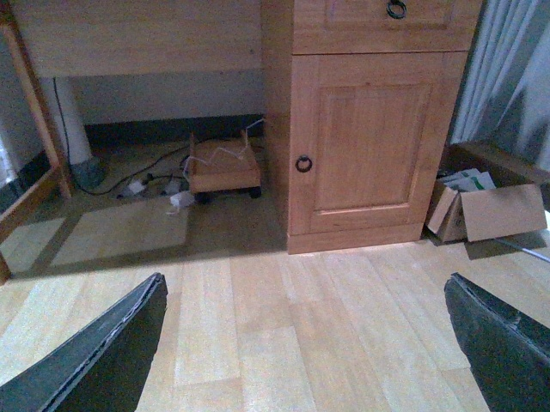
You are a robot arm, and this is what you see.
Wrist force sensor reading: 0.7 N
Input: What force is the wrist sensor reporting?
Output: 0.7 N
Input: Of the two, the spot at pixel (471, 210) and the spot at pixel (183, 356), which is closest to the camera?
Output: spot at pixel (183, 356)
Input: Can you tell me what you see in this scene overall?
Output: A piece of wooden furniture with a paneled cabinet and a dark ring pull stands on a pale wooden floor. Under its left side are some cables and a small low wooden stand, and to the right a cardboard box holding some items sits near a light curtain.
Input: Which one is less deep in the scene, the cabinet door at (369, 136) or the spot at pixel (57, 232)?
Output: cabinet door at (369, 136)
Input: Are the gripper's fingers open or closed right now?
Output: The gripper is open, with its two fingers spread apart.
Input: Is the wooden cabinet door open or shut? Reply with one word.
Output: Shut
Input: Out of the spot at pixel (237, 373) and the spot at pixel (154, 203), which is closer in?
Output: spot at pixel (237, 373)
Input: Find the real distance, not the image one, between the spot at pixel (222, 297) and the cabinet door at (369, 136). Report lengths in millimetres. Leave out the unit.
Output: 544
